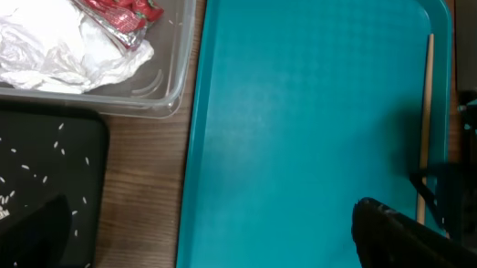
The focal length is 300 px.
finger alignment to the red wrapper @ x=124, y=11 = left: 3.4 inches, then up: 1.1 inches
finger alignment to the white tissue @ x=23, y=36 = left: 7.0 inches, then up: 0.3 inches
the teal tray @ x=306, y=130 distance (gripper tips) = 10.5 inches
the white tissue @ x=23, y=36 distance along gripper axis = 8.1 inches
end effector to the red wrapper @ x=124, y=11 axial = 8.9 inches
